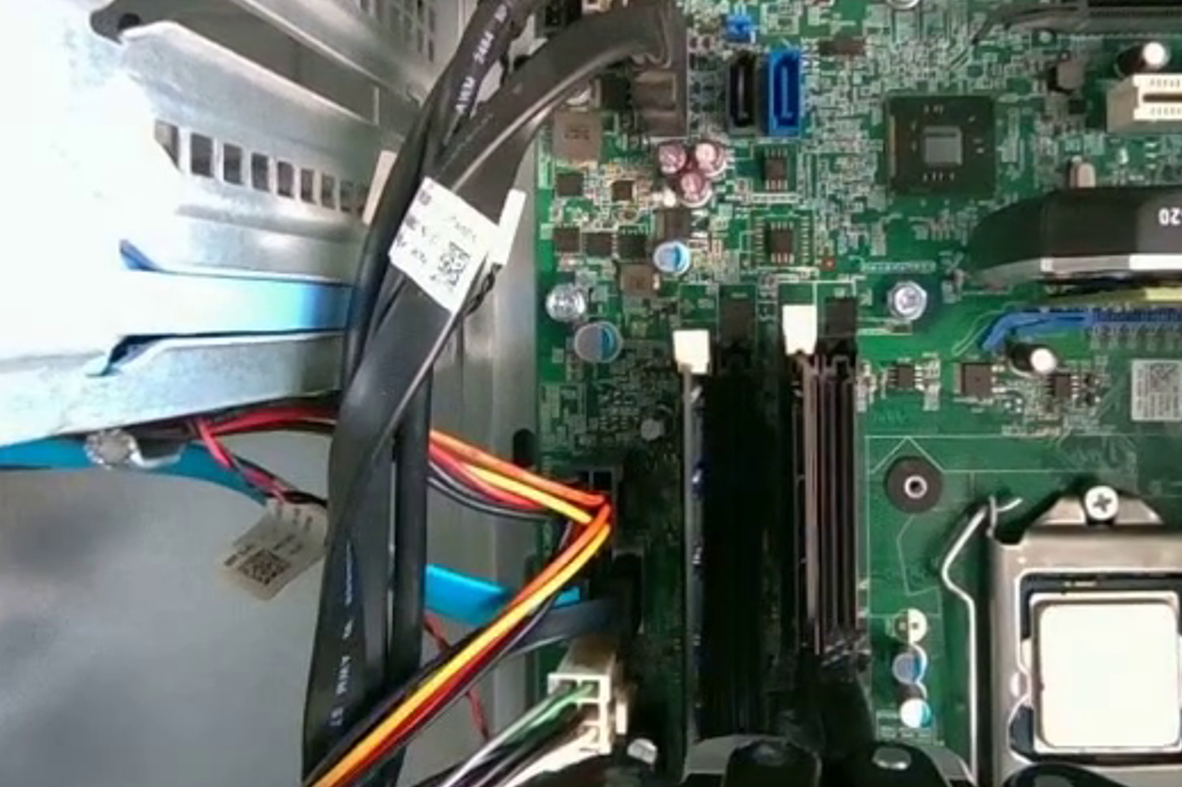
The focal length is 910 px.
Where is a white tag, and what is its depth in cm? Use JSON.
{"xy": [281, 546], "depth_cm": 15.2}
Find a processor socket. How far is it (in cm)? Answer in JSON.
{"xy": [1103, 637], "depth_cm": 18.0}
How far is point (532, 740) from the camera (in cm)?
15.6
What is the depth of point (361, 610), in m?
0.137
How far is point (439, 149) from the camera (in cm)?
13.2
